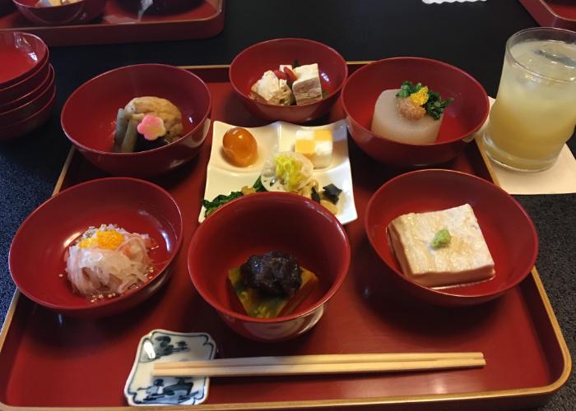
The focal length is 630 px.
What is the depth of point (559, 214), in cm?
51.3
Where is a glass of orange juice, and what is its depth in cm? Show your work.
Pixel: (534, 99)
Opposite edges: (517, 168), (550, 29)
Size in the image = sqrt((550 - 517)^2 + (168 - 29)^2) = 143 px
Real size ≈ 12.1 cm
Depth = focal length * real size / size in the image = 630 * 12.1 / 143 = 53.3 cm
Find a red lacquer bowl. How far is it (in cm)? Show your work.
Pixel: (490, 217)
Opposite edges: (371, 199), (534, 260)
Size in the image = sqrt((534 - 371)^2 + (260 - 199)^2) = 174 px
Real size ≈ 13.5 cm
Depth = focal length * real size / size in the image = 630 * 13.5 / 174 = 48.9 cm
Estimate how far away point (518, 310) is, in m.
0.445
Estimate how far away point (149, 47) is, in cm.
71.9
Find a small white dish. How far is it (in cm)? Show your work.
Pixel: (272, 145)
Opposite edges: (210, 159), (350, 168)
Size in the image = sqrt((350 - 210)^2 + (168 - 159)^2) = 140 px
Real size ≈ 12.0 cm
Depth = focal length * real size / size in the image = 630 * 12.0 / 140 = 54.0 cm
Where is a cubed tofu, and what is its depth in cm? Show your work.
Pixel: (446, 257)
Opposite edges: (387, 233), (493, 260)
Size in the image = sqrt((493 - 387)^2 + (260 - 233)^2) = 109 px
Real size ≈ 7.9 cm
Depth = focal length * real size / size in the image = 630 * 7.9 / 109 = 45.7 cm
